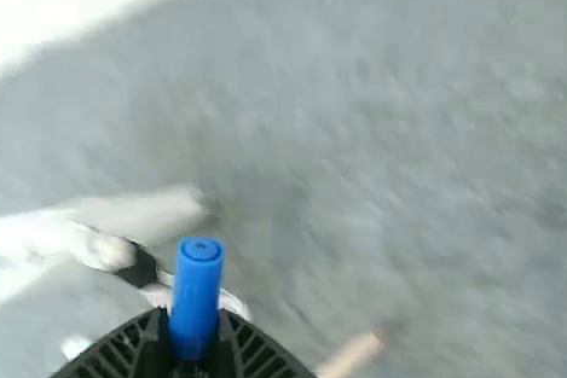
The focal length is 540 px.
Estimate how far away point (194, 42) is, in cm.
46.1
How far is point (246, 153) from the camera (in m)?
0.40
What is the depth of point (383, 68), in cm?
37.6
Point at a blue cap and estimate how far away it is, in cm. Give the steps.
Pixel: (200, 255)
Edges: (189, 360), (203, 238)
Size in pixels = √((203 - 189)² + (360 - 238)²) = 123 px
True size ≈ 2.8 cm
Distance from the camera = focal length × true size / size in pixels = 540 × 2.8 / 123 = 12.3 cm
